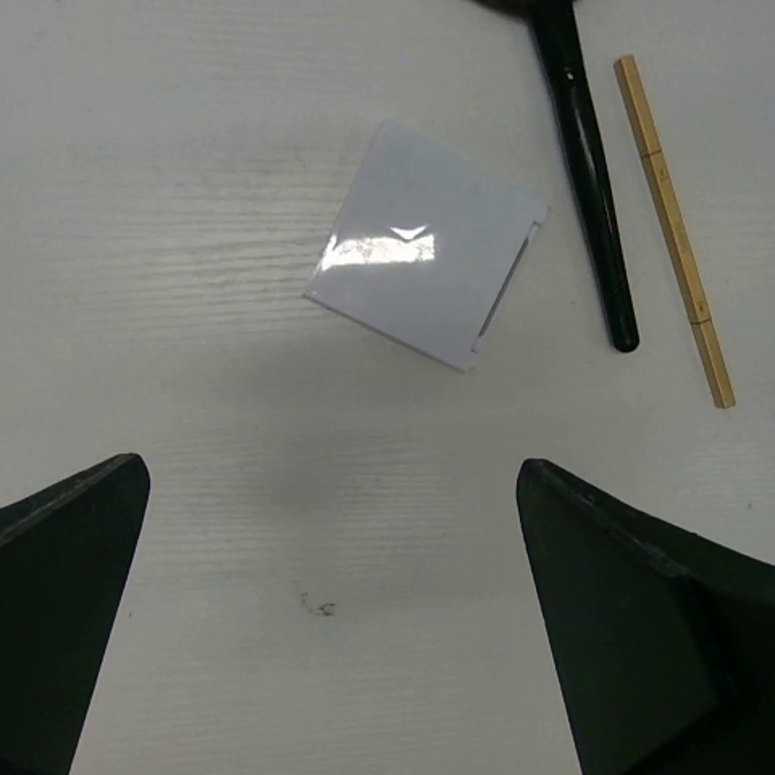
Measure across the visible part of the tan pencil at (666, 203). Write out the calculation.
True size ≈ 15.1 cm
Endpoints: (623, 58), (727, 408)
Size in the image = √((727 - 623)² + (408 - 58)²) = 365 px
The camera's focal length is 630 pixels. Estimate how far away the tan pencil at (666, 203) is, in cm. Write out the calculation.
Depth = focal length × true size / size in the image = 630 × 15.1 / 365 = 26.1 cm
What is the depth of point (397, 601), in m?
0.28
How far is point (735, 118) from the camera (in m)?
0.26
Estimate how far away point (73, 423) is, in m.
0.26
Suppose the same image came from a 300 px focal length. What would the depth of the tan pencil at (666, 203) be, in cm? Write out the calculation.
Depth = focal length × true size / size in the image = 300 × 15.1 / 365 = 12.4 cm
